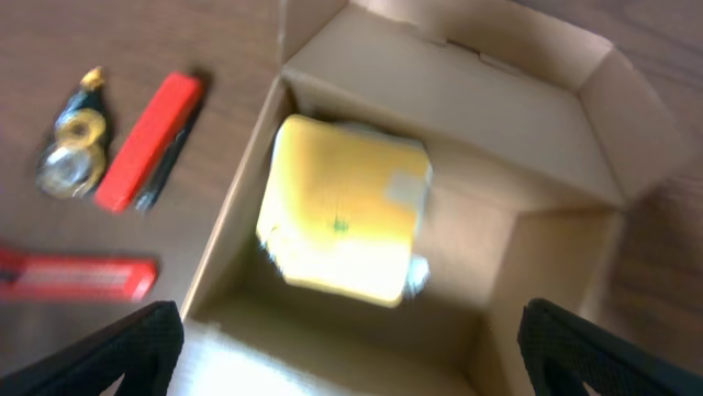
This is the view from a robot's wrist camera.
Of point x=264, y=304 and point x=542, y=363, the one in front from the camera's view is point x=542, y=363.
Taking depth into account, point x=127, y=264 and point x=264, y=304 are 11 cm apart.
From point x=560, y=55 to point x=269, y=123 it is 22 cm.
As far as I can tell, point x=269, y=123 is 19 cm from the camera.
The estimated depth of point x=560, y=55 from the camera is 26 cm.
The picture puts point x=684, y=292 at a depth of 28 cm.
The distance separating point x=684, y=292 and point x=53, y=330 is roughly 49 cm.
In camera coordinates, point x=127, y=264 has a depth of 26 cm.
